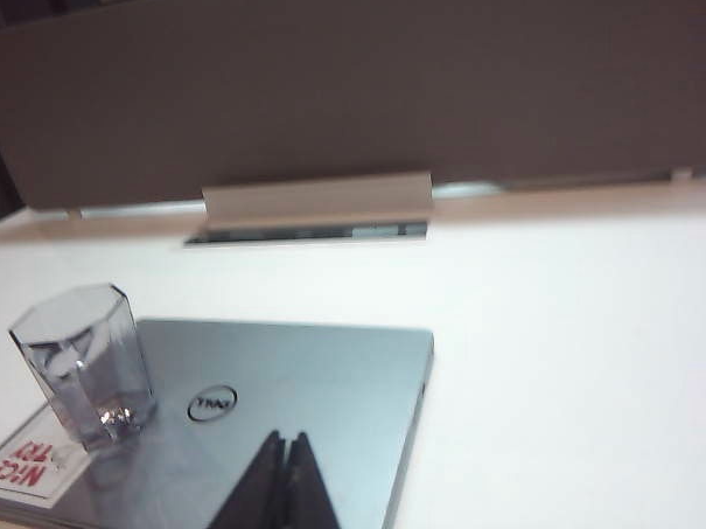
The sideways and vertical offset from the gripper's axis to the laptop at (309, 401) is 1.9 centimeters to the left and 23.6 centimeters down.
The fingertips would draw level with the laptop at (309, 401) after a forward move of 22.7 centimeters.
